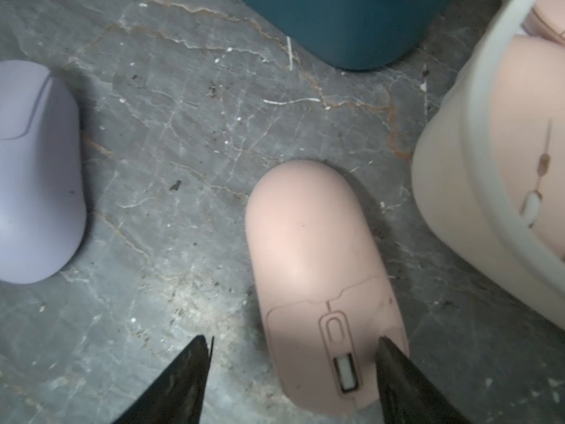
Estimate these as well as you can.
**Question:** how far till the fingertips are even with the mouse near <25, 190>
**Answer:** 4.1 centimetres

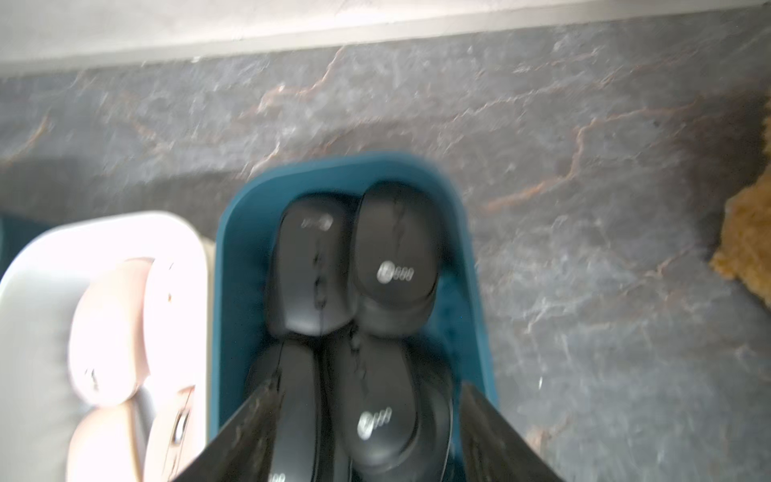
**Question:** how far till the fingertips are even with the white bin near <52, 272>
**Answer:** 11.1 centimetres

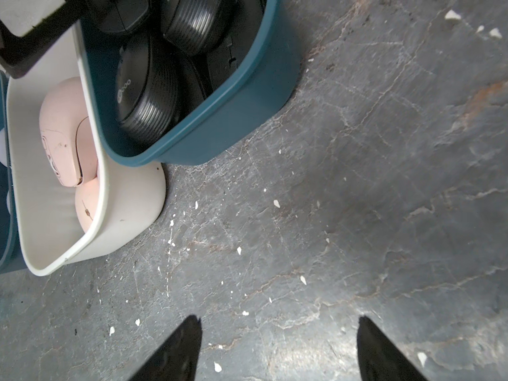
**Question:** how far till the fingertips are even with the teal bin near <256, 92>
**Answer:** 8.3 centimetres

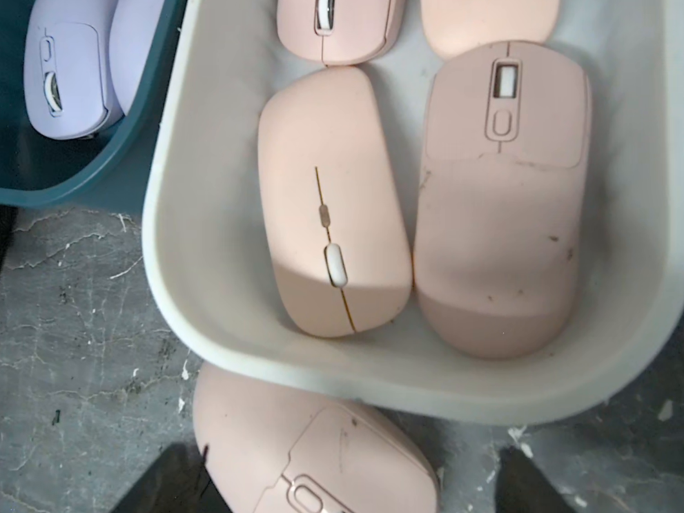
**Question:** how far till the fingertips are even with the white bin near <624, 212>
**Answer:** 5.9 centimetres

